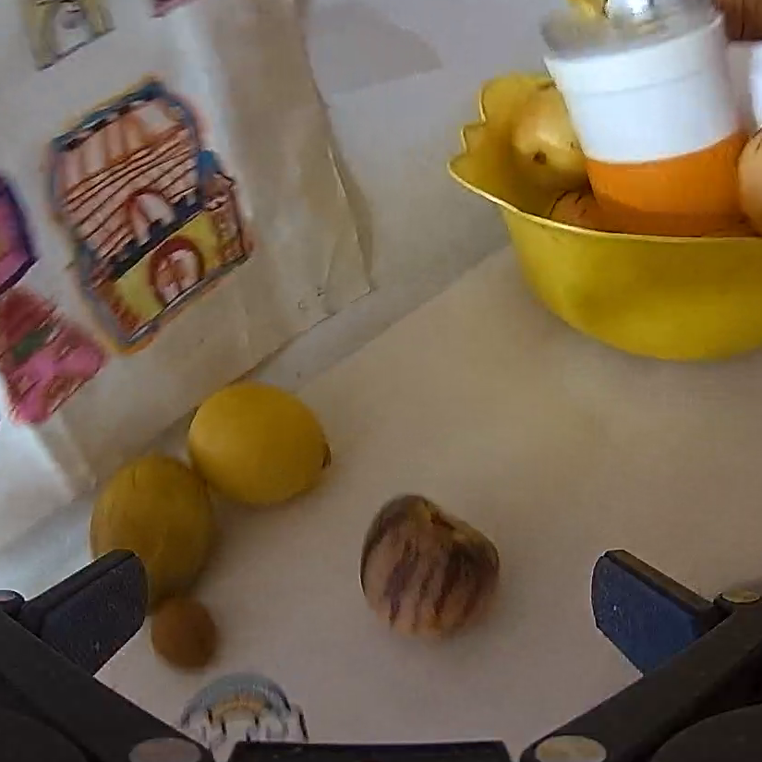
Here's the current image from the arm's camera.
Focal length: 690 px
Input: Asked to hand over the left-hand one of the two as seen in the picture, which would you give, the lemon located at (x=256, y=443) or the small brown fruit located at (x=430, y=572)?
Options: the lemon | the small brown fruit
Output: the lemon
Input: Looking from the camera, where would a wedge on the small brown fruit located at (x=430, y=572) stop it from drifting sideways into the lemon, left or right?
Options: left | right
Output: left
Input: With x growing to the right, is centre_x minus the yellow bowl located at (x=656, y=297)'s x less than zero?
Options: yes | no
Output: yes
